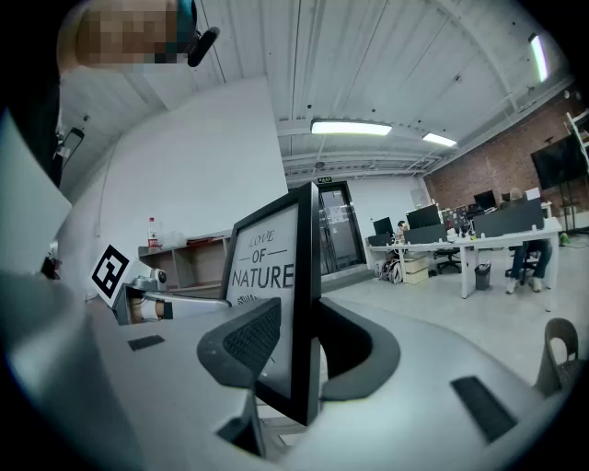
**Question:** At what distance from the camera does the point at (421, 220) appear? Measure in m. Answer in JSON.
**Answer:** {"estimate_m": 1.815}

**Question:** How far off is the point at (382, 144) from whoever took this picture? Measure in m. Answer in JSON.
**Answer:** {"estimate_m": 2.511}

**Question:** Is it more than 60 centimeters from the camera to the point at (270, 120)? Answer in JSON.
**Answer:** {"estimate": true}

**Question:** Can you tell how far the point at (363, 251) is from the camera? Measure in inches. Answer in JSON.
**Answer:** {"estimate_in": 152.1}

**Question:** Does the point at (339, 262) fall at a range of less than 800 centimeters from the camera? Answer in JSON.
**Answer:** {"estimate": true}

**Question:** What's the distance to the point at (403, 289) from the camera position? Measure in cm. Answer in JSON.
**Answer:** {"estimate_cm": 214.4}

